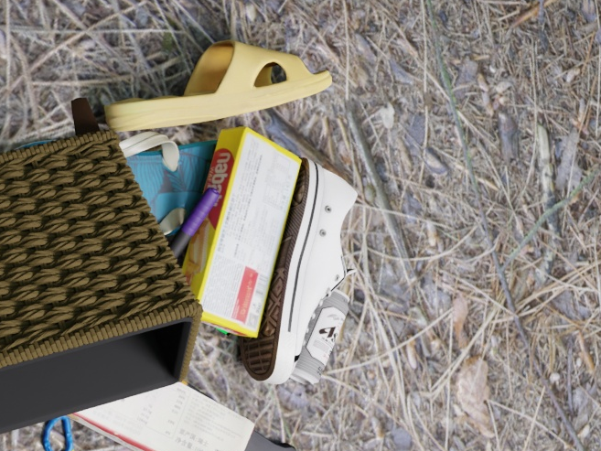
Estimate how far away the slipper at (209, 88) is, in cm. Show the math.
Opposite edges: (107, 125), (329, 72)
True span parallel to the image plane: about 23.7 cm
Span in the image = sqrt((329 - 107)^2 + (125 - 72)^2) = 228 px
Focal length: about 840 px
Depth = focal length * true span / span in the image = 840 * 23.7 / 228 = 87.3 cm
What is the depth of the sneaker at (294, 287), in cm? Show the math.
Opposite edges: (341, 177), (267, 383)
True span parallel to the image plane: about 23.8 cm
Span in the image = sqrt((341 - 267)^2 + (383 - 177)^2) = 219 px
Depth = focal length * true span / span in the image = 840 * 23.8 / 219 = 91.3 cm
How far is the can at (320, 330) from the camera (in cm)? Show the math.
Opposite edges: (340, 290), (302, 383)
True span parallel to the image plane: about 11.2 cm
Span in the image = sqrt((340 - 302)^2 + (383 - 290)^2) = 100 px
Depth = focal length * true span / span in the image = 840 * 11.2 / 100 = 94.1 cm
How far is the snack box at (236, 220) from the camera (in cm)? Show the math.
Opposite edges: (261, 135), (212, 325)
True span parallel to the image plane: about 20.4 cm
Span in the image = sqrt((261 - 212)^2 + (325 - 135)^2) = 196 px
Depth = focal length * true span / span in the image = 840 * 20.4 / 196 = 87.4 cm
